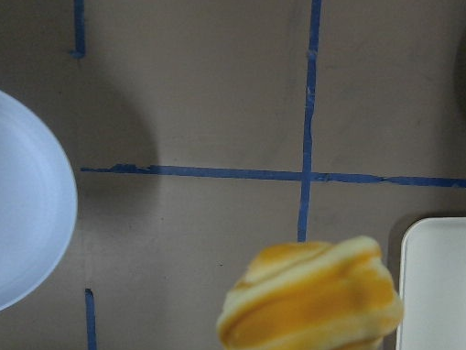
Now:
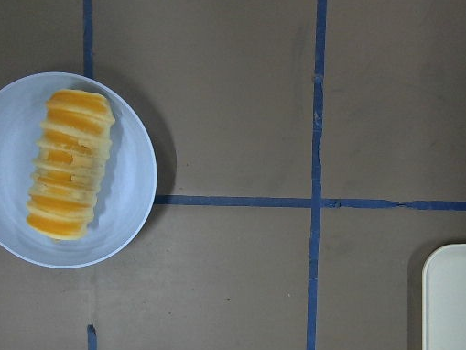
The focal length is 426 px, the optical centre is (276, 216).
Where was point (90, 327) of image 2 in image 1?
[87, 290]
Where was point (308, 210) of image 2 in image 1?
[299, 183]
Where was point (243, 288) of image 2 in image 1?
[235, 255]
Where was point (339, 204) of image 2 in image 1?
[327, 178]
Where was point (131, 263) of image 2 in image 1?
[127, 230]
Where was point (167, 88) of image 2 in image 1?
[162, 59]
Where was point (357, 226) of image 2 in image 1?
[344, 199]
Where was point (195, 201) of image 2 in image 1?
[190, 172]
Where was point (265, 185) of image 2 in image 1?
[258, 158]
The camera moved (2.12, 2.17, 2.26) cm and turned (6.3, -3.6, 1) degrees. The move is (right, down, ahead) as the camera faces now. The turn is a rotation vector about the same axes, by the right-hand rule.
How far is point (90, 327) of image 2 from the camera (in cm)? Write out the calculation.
Match in image 1: (87, 290)
Lens distortion: small
Without the rotation = (87, 290) rotated by (-6.3, 3.6, -1) degrees = (116, 340)
Disparity in x = 116 - 90 = 26 px
Pixels from centre = 116 - 276 = -160 px
Depth = (focal length · move right - pixels from centre · move ahead) / disparity = (426 · 2.12 - (-160) · 2.26) / 26 = (903.12 - (-361.6)) / 26 = 1264.72 / 26 = 48.6 cm
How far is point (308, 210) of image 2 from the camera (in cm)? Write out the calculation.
Match in image 1: (299, 183)
Lens distortion: small
Without the rotation = (299, 183) rotated by (-6.3, 3.6, -1) degrees = (326, 229)
Disparity in y = 229 - 210 = 19 px
Pixels from centre = 229 - 216 = 13 px
Depth = (focal length · move down - pixels from centre · move ahead) / disparity = (426 · 2.17 - 13 · 2.26) / 19 = (924.42 - 29.38) / 19 = 895.04 / 19 = 47.1 cm
